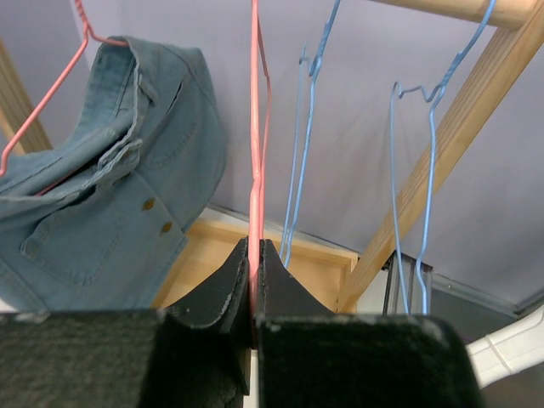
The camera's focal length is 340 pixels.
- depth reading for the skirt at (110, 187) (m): 0.456
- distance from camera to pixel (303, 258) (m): 0.728
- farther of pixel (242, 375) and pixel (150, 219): pixel (150, 219)
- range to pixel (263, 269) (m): 0.105
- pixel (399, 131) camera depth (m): 0.566
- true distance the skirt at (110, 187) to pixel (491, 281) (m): 0.768
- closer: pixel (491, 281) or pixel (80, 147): pixel (80, 147)
